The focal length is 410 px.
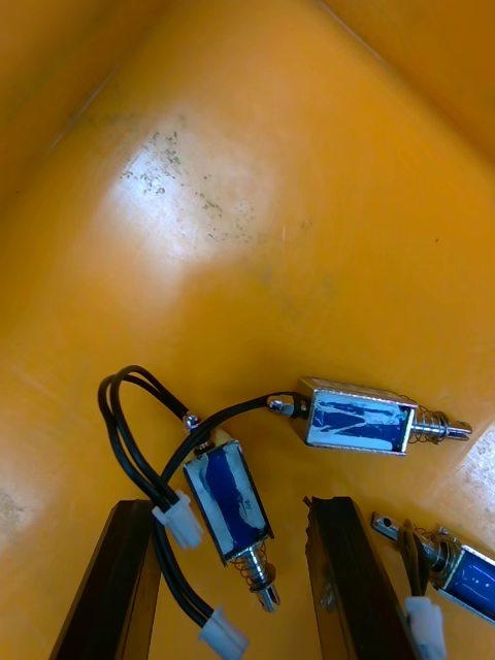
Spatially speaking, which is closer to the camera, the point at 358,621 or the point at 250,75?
the point at 358,621

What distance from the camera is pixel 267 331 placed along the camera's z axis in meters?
0.117

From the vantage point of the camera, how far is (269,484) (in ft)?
0.395

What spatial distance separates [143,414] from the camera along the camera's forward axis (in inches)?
4.57

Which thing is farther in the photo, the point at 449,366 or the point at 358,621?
the point at 449,366

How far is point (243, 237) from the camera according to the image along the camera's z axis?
0.115 m

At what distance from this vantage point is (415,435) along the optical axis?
11.5 centimetres

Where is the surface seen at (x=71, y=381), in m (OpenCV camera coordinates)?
(-0.047, 0.017, 0.114)

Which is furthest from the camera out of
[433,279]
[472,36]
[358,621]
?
[433,279]

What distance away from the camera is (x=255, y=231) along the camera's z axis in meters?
0.115

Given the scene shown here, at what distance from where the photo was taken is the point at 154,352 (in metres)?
0.115

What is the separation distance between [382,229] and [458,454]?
2.87 inches

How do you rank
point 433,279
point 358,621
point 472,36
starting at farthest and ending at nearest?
point 433,279 → point 472,36 → point 358,621

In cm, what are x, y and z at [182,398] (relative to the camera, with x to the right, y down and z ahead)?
(-1.6, 2.3, 11.7)

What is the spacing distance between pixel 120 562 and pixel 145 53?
0.125 meters

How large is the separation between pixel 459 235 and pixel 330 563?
96 mm

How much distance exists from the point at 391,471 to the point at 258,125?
109 mm

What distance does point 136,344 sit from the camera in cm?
11.5

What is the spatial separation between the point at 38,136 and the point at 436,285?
0.385ft

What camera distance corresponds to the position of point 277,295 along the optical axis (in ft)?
0.383

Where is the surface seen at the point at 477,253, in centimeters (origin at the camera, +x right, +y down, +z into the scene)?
(7.2, -2.0, 12.0)

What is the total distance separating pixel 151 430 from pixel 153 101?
3.63 inches
